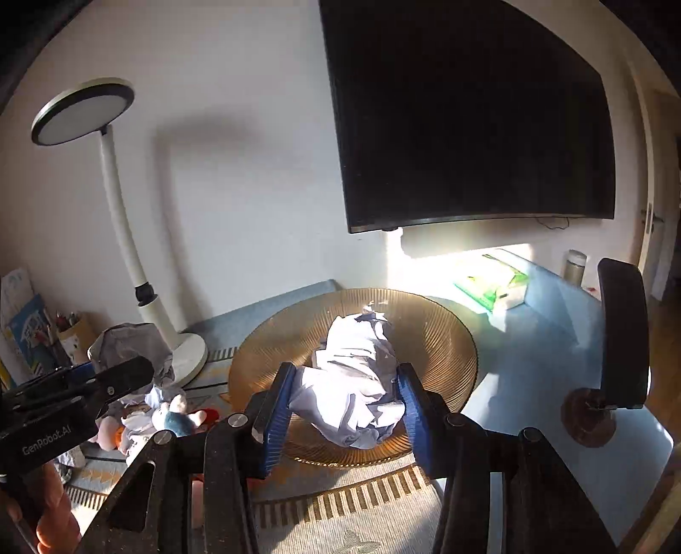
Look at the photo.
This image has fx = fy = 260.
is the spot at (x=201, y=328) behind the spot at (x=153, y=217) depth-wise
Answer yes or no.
Yes
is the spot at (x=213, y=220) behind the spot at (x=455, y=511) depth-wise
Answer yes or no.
Yes
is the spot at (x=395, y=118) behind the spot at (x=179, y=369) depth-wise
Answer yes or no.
No
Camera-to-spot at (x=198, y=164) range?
34.9 centimeters
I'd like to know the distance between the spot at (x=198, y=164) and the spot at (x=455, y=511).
49.4 centimeters
